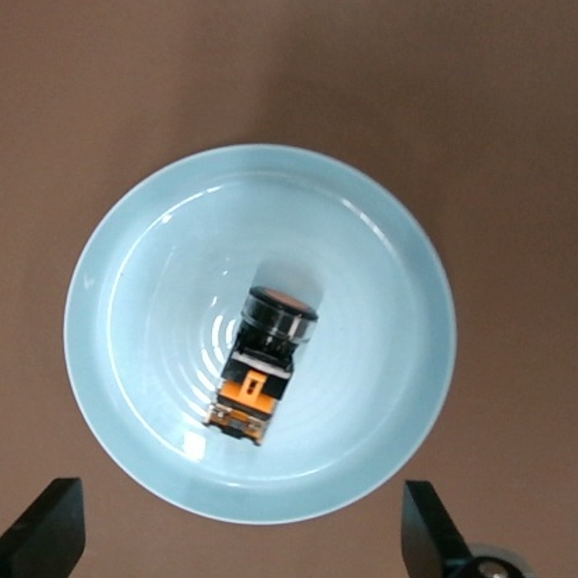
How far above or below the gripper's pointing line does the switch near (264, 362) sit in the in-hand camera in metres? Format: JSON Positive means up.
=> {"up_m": 0.031}
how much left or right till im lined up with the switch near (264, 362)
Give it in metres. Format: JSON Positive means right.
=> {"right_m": 0.004}
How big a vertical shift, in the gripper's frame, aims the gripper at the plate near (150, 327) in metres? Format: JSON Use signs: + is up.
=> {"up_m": 0.042}
